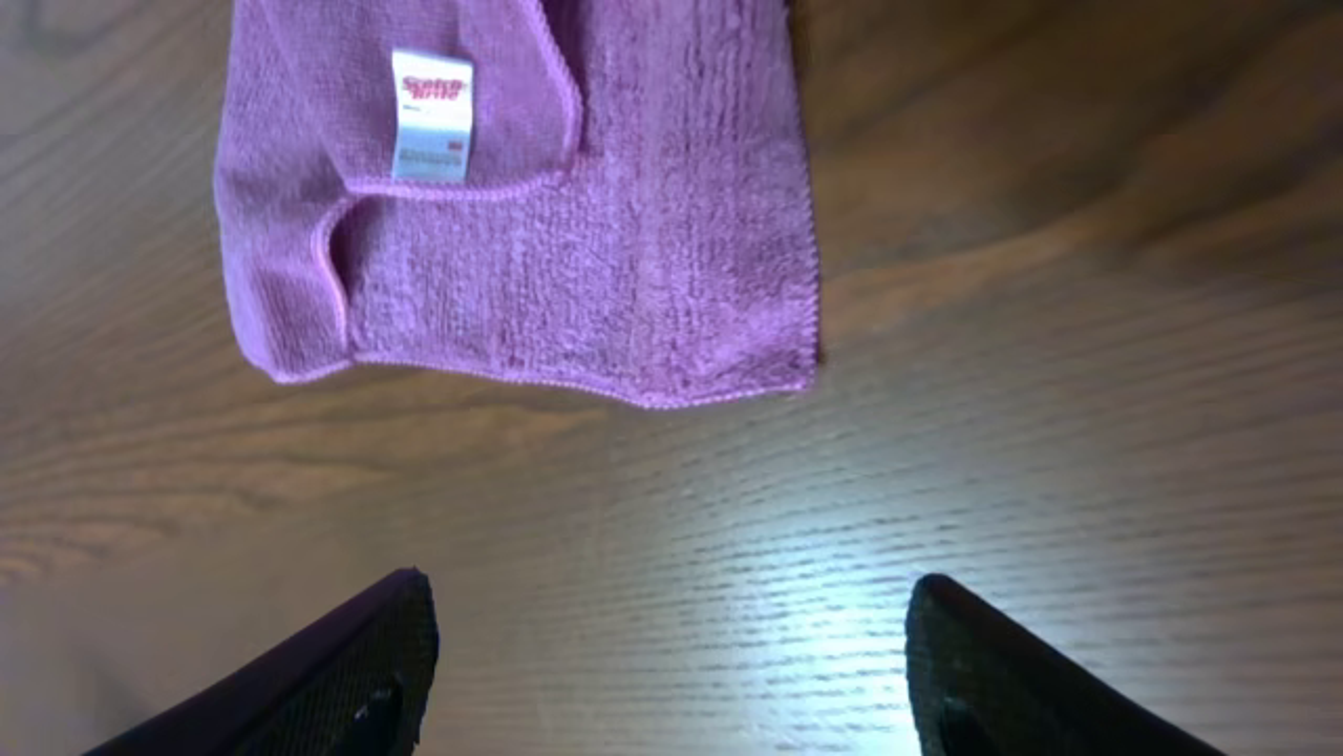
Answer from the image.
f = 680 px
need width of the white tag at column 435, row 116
0.022 meters

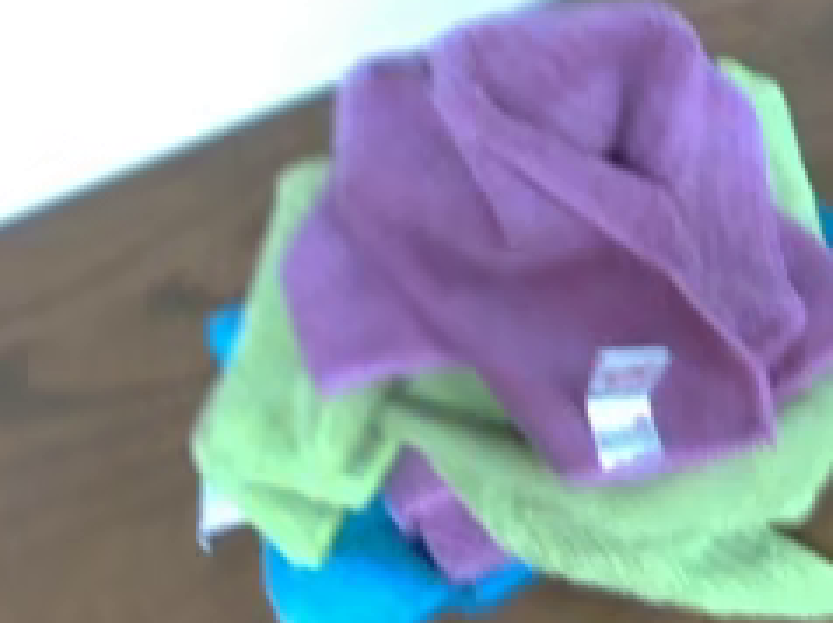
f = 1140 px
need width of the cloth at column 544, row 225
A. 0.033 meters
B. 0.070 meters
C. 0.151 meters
C

